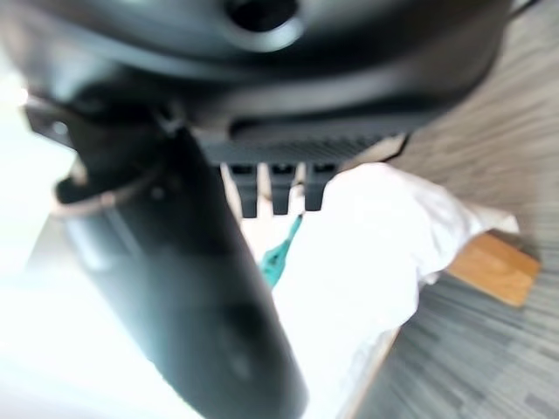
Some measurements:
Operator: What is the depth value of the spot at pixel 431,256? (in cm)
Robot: Looks like 56.8 centimetres.
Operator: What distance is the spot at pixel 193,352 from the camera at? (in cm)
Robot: The spot at pixel 193,352 sits about 6.0 centimetres away.
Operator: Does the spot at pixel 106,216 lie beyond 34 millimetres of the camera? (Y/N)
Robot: Y
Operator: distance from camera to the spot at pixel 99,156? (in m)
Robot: That's 0.052 metres.
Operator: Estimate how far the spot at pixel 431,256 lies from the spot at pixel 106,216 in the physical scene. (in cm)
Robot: approx 63.8 centimetres
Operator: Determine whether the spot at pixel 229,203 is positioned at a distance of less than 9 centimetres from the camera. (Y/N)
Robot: Y
